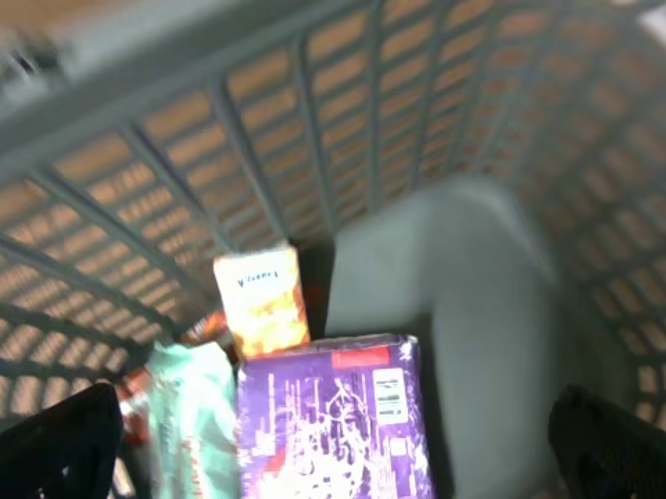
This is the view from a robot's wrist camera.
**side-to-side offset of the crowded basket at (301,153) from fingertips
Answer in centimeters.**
Best guess: 1.7 centimeters left.

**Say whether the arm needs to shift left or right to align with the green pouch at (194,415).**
Left, I think.

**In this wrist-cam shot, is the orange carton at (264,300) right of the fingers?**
No.

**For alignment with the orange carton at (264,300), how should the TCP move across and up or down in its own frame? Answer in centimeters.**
Move 4.8 centimeters left and 9.9 centimeters down.

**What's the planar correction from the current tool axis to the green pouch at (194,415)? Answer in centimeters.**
Move the gripper 9.1 centimeters left and 15.7 centimeters down.

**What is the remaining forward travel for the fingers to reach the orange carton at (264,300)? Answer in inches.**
7.8 inches along the approach axis.

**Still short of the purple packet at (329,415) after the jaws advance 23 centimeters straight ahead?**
No.

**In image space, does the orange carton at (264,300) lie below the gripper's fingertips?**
No.

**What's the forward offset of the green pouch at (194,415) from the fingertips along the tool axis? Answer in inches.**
Around 5.8 inches to go.

